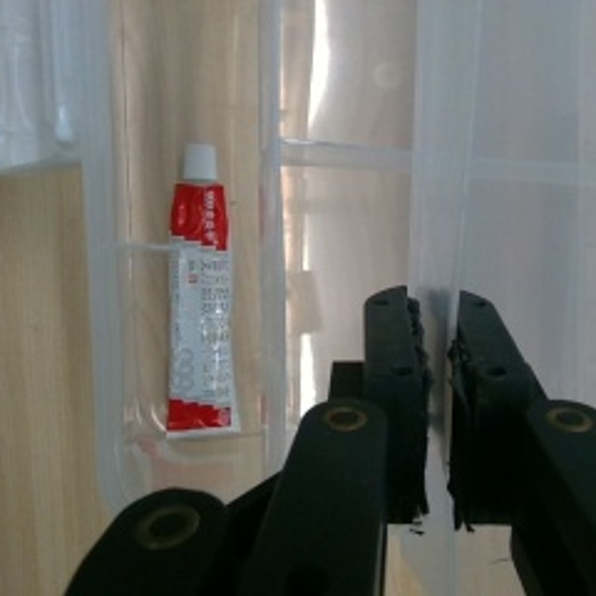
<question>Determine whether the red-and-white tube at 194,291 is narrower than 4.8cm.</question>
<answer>yes</answer>
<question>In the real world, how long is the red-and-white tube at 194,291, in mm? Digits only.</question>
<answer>117</answer>
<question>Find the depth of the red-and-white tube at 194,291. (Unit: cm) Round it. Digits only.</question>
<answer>22</answer>
